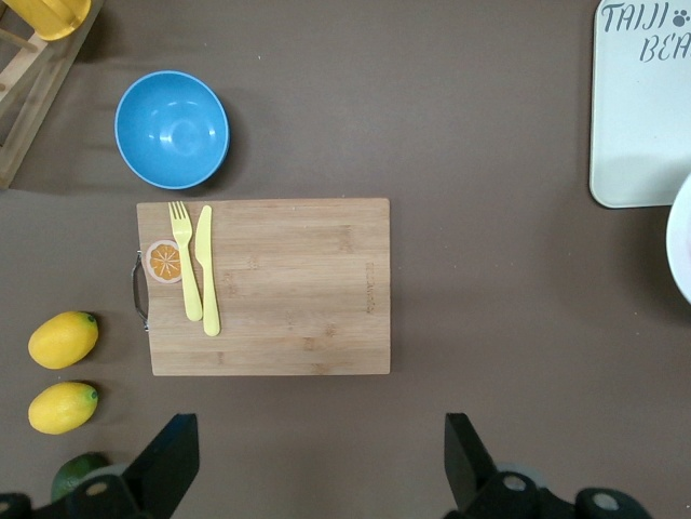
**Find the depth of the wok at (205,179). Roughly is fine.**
I can't find the wok in this picture.

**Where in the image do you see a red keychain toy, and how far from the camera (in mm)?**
I don't see the red keychain toy anywhere in the frame.

**Can you measure point (544,68) to the tray at (639,120)? Roughly is fine.**
140 millimetres

**Find the real distance, not the image one, between point (193,348) and point (220,194). Roughly is fine.**
214 millimetres

**From where this photo was taken, how far away is point (332,346)? Roughly is fine.**
568 millimetres

